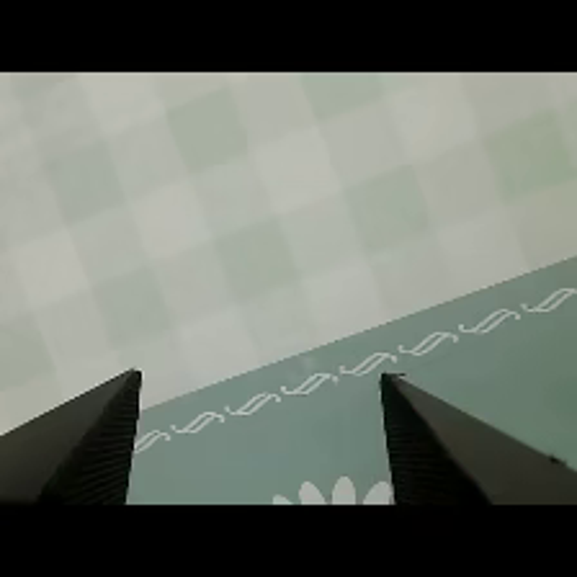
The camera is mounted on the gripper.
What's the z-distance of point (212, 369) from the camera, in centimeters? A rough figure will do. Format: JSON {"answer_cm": 36}
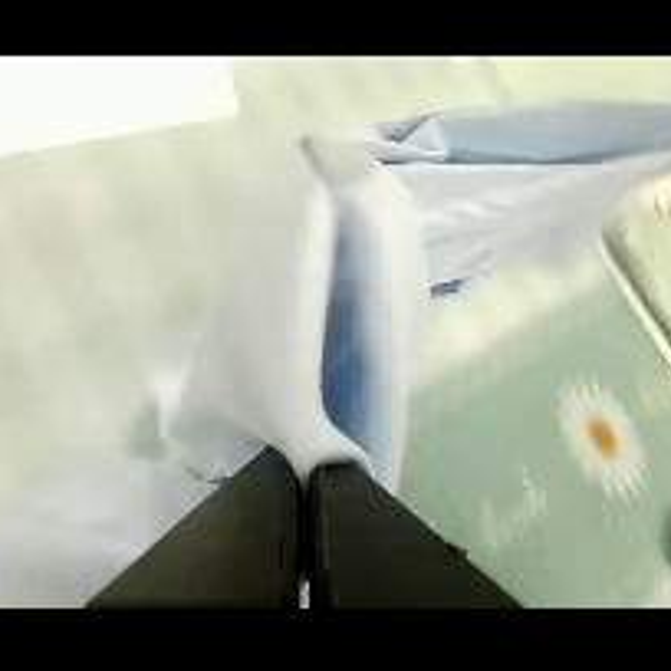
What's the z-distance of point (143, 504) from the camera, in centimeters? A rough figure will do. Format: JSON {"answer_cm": 55}
